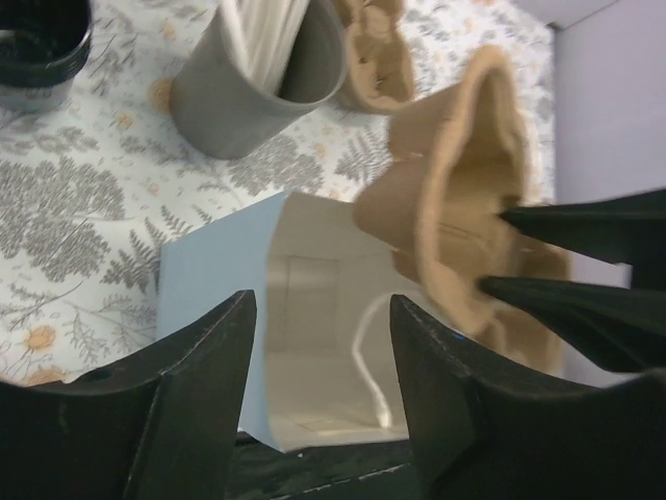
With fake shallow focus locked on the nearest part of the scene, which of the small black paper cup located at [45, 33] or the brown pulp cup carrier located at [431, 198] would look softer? the small black paper cup
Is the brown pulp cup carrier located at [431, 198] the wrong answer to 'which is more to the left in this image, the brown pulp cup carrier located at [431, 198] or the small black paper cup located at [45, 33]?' yes
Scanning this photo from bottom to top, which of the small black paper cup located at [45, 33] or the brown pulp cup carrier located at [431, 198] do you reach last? the small black paper cup
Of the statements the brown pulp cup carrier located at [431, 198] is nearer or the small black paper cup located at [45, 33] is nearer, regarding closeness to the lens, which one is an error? the small black paper cup is nearer
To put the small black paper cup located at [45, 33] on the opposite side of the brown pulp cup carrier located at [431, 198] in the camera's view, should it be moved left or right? right
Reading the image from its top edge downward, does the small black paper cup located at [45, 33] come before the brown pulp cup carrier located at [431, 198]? yes
